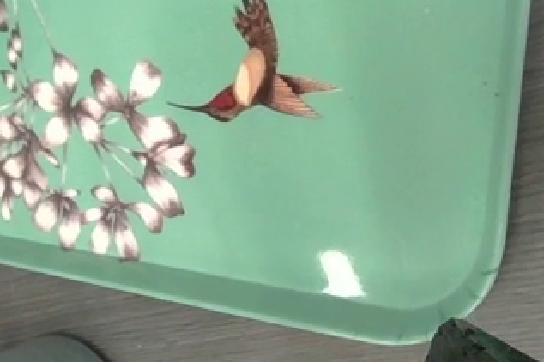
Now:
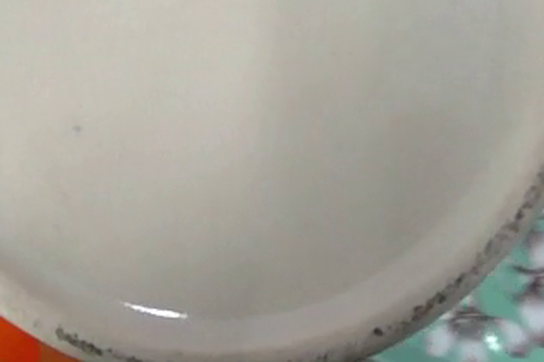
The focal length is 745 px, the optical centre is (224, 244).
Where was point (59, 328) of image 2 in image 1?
moved
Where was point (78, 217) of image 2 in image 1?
out of view
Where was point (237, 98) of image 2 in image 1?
out of view
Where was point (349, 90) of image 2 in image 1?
out of view
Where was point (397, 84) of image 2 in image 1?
out of view
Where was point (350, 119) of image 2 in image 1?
out of view
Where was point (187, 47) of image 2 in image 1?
out of view
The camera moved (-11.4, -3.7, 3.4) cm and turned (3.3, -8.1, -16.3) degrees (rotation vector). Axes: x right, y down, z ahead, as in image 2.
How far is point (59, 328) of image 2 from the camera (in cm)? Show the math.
In image 1: it moved, so can't triangulate
Depth by eye ≈ 8.6 cm
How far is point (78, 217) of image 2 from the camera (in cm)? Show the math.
In image 1: out of view, so can't triangulate
Depth by eye ≈ 8.8 cm
